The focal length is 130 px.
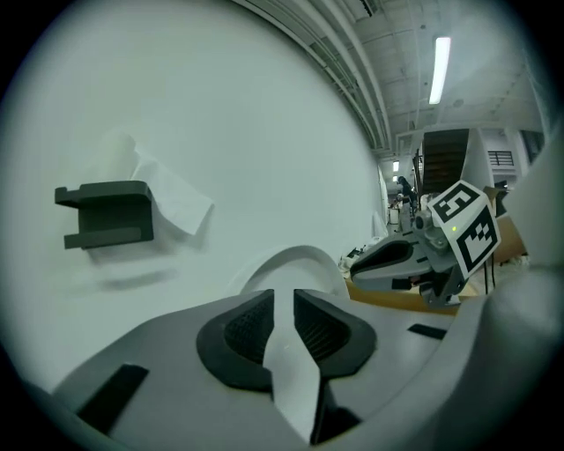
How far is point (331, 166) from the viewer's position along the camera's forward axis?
82.4 centimetres

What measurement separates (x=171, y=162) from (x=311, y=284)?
1.443ft

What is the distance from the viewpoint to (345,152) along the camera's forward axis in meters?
1.082

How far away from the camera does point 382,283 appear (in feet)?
0.408

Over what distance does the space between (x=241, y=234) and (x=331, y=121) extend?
3.833 ft

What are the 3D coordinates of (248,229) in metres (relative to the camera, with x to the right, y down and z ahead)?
(-0.103, 0.013, 0.385)

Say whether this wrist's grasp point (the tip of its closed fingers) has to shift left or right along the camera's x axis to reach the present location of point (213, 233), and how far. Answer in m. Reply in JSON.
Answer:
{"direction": "left", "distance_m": 0.183}

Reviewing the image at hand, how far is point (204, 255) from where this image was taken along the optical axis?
294 mm

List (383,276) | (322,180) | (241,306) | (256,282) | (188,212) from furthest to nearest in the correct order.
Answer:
1. (322,180)
2. (188,212)
3. (256,282)
4. (383,276)
5. (241,306)

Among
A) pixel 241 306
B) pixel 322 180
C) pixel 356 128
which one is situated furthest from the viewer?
pixel 356 128

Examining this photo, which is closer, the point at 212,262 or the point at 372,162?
the point at 212,262

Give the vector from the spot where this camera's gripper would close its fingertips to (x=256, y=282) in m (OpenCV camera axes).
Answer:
(-0.052, 0.042, 0.099)

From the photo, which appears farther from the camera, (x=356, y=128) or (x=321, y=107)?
(x=356, y=128)

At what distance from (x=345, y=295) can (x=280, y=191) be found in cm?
39.8

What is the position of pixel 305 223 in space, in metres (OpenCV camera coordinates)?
(0.098, -0.007, 0.585)

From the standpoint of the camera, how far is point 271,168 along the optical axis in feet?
1.491

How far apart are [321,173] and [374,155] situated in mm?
3338

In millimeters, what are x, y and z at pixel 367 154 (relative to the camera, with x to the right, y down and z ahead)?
(1553, -1294, 2039)

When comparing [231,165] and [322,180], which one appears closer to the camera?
[231,165]

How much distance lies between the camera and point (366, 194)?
1586 millimetres

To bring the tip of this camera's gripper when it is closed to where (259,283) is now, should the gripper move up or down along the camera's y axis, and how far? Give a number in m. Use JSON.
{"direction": "down", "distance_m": 0.045}

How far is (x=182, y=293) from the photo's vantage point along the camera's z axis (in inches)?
9.85

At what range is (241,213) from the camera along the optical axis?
0.372 meters

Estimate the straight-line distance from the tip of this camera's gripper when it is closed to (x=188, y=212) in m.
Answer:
0.268

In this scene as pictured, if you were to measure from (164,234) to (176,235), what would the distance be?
27 millimetres

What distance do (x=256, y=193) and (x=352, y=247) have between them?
98.9cm

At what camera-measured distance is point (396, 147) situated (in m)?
2.467
